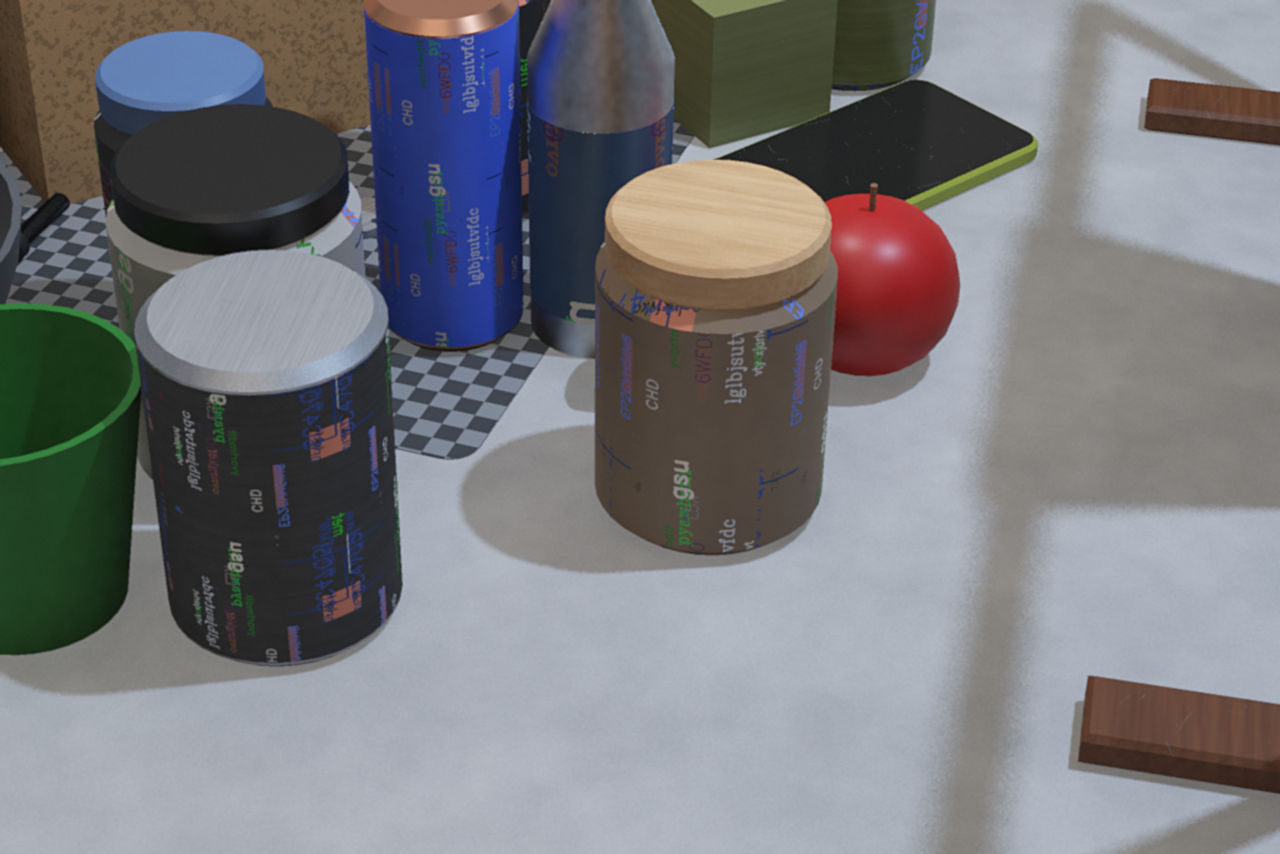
Question: Which sits in front relative to the camera, the surface at (667, 429) or the bolt near (41, 221)?
Answer: The surface at (667, 429)

Question: Which sits in front relative to the camera, the surface at (636, 834) or the can near (447, 168)?
Answer: The surface at (636, 834)

Question: Which sits in front relative to the camera, the jar near (713, 356) or the surface at (261, 37)?
Answer: The jar near (713, 356)

Question: Give me the depth of the surface at (122, 93). I need it in inches.
Answer: About 32 inches

Question: What's the distance from my viewpoint to the surface at (172, 33) in inches?
Answer: About 33 inches

Question: Tell me the distance from the viewpoint to the surface at (110, 317). I need it in inches.
Answer: About 36 inches

Question: In this picture, how far from the camera is the surface at (815, 473) in inches?
Answer: About 31 inches

